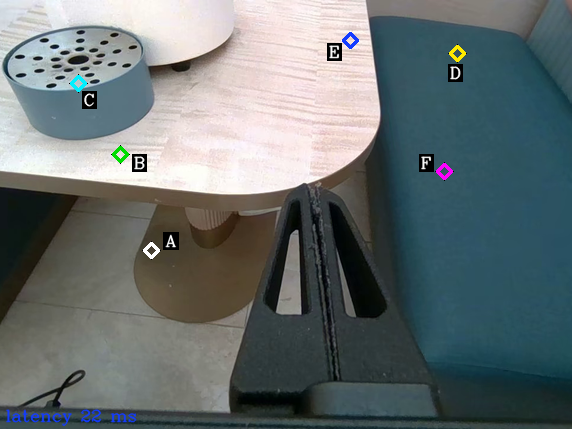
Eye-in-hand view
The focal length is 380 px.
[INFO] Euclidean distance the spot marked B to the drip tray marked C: 6.6 centimetres
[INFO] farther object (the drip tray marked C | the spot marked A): the spot marked A
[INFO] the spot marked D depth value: 115.4 centimetres
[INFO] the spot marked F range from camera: 80.9 centimetres
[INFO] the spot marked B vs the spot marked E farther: the spot marked E
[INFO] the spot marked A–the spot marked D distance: 108.4 centimetres
